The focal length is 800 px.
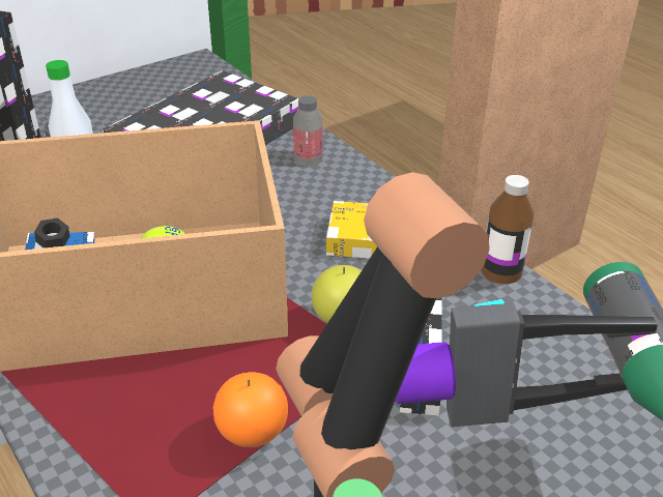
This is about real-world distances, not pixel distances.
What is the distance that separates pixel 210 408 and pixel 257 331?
0.403ft

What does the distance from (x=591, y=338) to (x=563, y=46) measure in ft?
3.905

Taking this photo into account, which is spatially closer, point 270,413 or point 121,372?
point 270,413

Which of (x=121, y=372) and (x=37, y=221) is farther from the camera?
(x=37, y=221)

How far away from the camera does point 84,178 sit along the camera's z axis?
3.667 ft

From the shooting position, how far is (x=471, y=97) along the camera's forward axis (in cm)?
197.8

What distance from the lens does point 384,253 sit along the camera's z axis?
538 mm

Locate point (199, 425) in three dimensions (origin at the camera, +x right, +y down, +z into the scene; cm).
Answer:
(-14.9, 19.9, 90.7)

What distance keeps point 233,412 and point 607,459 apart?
409 millimetres

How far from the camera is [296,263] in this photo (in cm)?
114.3

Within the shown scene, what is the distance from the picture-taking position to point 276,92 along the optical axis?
145.0 centimetres

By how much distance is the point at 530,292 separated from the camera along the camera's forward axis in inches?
43.19

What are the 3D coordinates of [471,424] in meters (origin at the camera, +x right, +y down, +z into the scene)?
(0.138, 0.173, 0.790)

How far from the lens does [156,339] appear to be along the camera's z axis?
98.5 centimetres

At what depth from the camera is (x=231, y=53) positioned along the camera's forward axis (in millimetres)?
2399

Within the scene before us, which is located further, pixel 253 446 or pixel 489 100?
pixel 489 100

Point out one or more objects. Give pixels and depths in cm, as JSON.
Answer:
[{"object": "nut", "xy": [50, 229], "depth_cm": 109.8}, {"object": "bottle", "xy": [649, 355], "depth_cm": 72.3}]

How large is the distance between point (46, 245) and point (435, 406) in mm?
556
